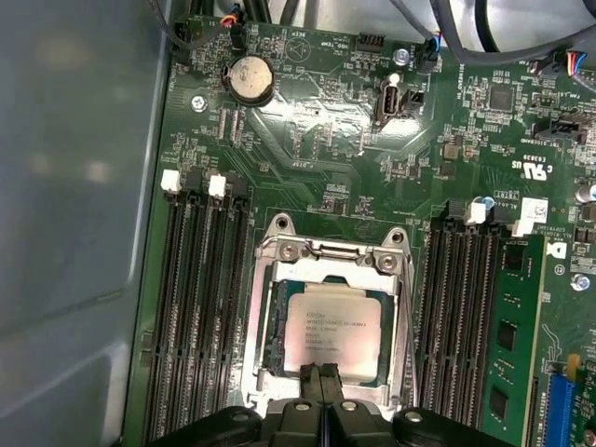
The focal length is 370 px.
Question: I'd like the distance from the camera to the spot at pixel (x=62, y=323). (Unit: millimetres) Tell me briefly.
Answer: About 119 millimetres from the camera.

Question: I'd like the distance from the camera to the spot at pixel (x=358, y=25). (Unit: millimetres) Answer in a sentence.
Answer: It's roughly 193 millimetres from the lens.

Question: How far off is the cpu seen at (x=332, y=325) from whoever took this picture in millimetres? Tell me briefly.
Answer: Somewhere near 168 millimetres.

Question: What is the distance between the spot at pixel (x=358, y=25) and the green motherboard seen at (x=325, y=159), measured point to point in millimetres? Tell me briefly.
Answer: Around 77 millimetres.

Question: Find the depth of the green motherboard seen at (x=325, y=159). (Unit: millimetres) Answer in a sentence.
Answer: Its depth is about 178 millimetres.

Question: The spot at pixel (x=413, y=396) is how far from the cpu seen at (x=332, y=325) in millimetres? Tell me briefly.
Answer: About 53 millimetres, straight-line.

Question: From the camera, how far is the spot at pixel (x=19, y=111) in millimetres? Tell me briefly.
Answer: Roughly 90 millimetres.

